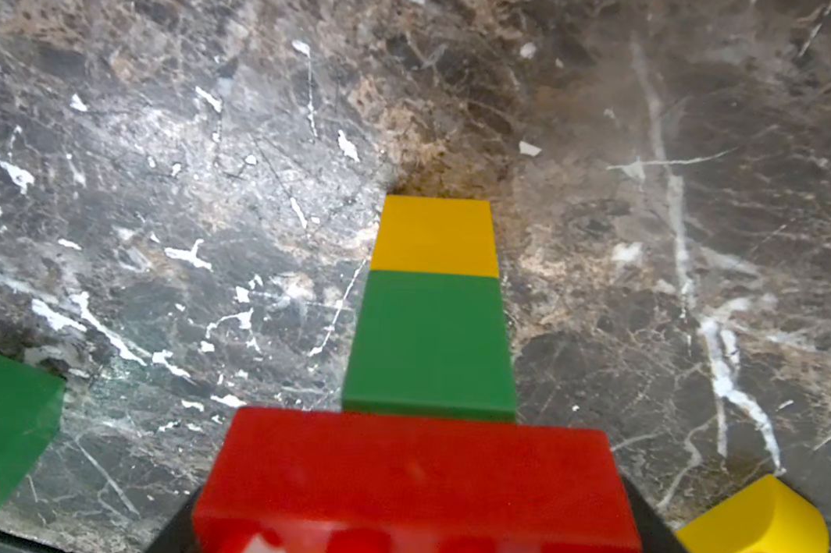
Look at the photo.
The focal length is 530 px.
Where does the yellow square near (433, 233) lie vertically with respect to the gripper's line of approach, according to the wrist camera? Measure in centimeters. up 1.9 cm
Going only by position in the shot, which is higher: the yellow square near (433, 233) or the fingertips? the yellow square near (433, 233)
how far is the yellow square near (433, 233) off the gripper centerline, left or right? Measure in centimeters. right 0.4 cm
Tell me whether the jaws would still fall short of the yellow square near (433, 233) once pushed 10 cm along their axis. no
